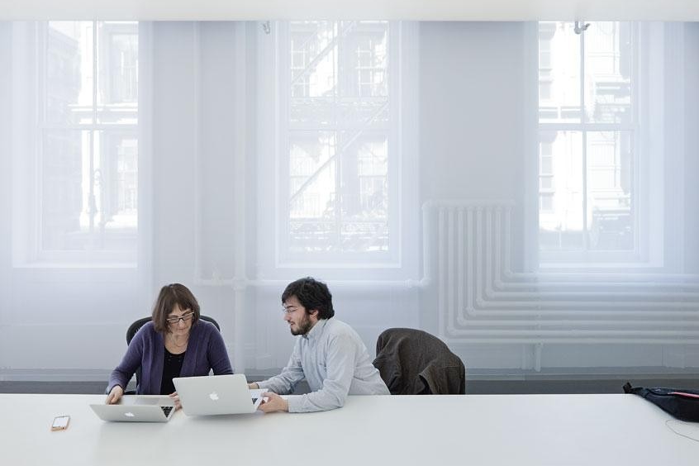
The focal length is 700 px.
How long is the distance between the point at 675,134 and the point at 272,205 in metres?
2.94

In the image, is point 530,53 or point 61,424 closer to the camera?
point 61,424

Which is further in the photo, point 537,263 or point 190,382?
point 537,263

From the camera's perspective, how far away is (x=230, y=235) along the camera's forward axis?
4.97 meters

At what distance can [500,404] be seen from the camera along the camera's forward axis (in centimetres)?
264

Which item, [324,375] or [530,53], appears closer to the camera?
[324,375]

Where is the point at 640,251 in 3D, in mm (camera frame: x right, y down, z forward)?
(2138, 137, 5189)

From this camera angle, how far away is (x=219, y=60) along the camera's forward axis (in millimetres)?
4927

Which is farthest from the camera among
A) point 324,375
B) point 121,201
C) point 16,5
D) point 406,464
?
point 121,201

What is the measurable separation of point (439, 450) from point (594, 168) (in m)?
3.53

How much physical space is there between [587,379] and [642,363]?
444 millimetres

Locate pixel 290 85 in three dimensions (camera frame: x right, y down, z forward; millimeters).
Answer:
(-424, -1056, 4992)

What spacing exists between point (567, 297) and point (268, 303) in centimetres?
215

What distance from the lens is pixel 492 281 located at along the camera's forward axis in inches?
197

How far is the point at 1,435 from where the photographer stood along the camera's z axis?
88.0 inches

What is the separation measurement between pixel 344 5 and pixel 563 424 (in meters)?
2.84

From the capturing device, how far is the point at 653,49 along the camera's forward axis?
16.9ft

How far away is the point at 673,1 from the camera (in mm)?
4228

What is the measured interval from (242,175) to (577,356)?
8.98ft

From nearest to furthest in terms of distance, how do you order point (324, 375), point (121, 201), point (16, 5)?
point (324, 375) → point (16, 5) → point (121, 201)

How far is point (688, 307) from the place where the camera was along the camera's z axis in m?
5.10

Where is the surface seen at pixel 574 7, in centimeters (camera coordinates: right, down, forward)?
(140, -140, 438)

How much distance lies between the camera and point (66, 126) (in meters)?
4.95
